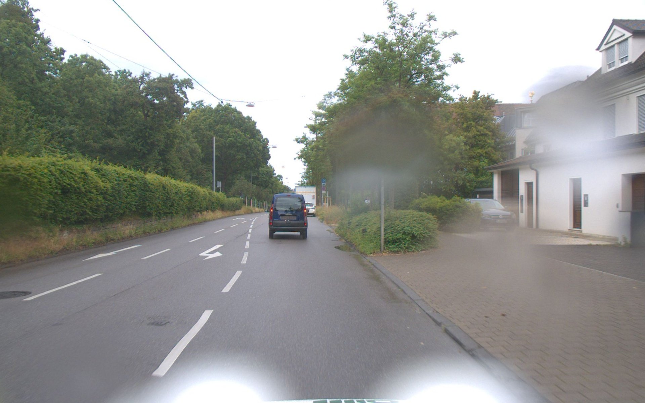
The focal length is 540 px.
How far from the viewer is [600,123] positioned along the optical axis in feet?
81.0

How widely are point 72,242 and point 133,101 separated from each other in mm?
26084

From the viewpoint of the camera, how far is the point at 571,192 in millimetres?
24441

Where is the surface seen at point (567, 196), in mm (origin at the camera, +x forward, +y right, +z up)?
(24716, 10907, 81)

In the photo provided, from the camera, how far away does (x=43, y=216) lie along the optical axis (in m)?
16.8

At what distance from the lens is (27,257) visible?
47.6 ft

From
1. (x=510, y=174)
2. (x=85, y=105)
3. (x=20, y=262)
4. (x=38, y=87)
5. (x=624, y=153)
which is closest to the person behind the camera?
(x=20, y=262)

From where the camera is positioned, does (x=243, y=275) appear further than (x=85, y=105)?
No

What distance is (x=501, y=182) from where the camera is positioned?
110 ft

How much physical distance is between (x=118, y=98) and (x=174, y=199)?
70.2ft

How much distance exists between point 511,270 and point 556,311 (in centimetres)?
374

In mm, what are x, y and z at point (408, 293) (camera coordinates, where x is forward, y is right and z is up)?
(9193, 1364, -1529)

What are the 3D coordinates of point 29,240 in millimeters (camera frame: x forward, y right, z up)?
(15384, -8464, -1140)

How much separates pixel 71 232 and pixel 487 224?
16.3 meters

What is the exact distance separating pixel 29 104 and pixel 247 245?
2624cm

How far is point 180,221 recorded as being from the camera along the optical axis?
110ft

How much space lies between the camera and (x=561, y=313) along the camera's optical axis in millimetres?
6816

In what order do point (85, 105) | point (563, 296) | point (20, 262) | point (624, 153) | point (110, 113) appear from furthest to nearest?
point (110, 113)
point (85, 105)
point (624, 153)
point (20, 262)
point (563, 296)

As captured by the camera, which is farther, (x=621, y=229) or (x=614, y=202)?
(x=614, y=202)

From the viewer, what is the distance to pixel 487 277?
9937 millimetres

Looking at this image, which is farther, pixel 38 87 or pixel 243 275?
pixel 38 87

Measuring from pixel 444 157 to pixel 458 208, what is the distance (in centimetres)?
1704

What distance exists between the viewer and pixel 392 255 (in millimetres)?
15184
